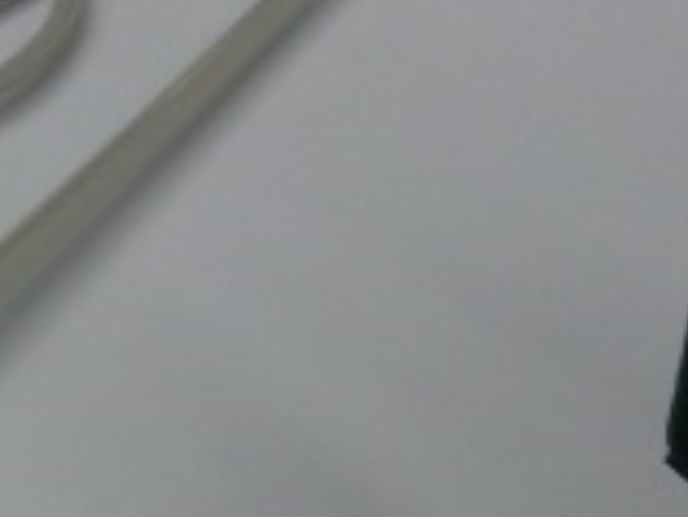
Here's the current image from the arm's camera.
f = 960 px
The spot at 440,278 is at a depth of 252 millimetres.
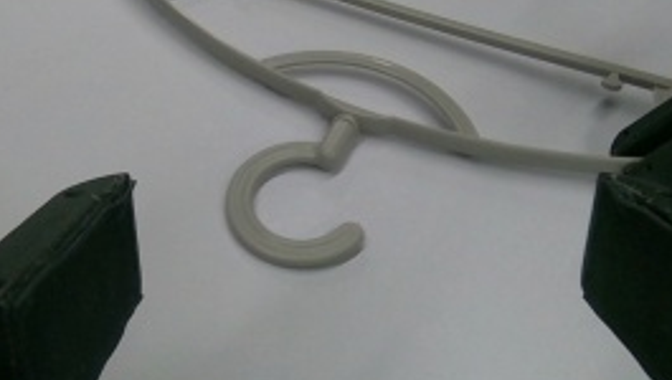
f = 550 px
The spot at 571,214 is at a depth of 253 millimetres.
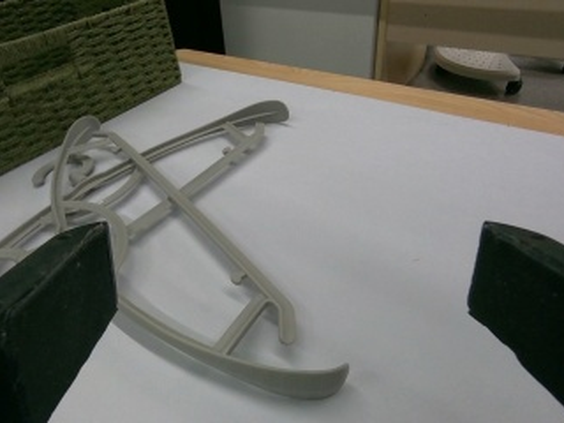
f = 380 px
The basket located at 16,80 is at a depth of 399 millimetres.
